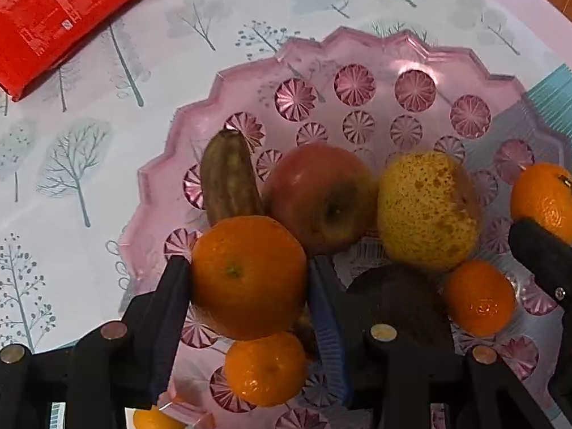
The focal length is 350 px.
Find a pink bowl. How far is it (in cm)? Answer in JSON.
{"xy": [366, 94], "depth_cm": 22.7}
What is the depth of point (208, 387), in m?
0.152
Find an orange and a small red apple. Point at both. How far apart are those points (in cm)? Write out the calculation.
Orange: at (250, 268), depth ≈ 10.9 cm
Small red apple: at (319, 191), depth ≈ 18.0 cm
Difference across the image ≈ 4.4 cm
Depth difference = 18.0 - 10.9 = 7.1 cm
Total distance = √(difference across the image² + depth difference²) = √(4.4² + 7.1²) = 8.4 cm
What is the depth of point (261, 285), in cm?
10.7
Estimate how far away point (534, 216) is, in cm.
10.1
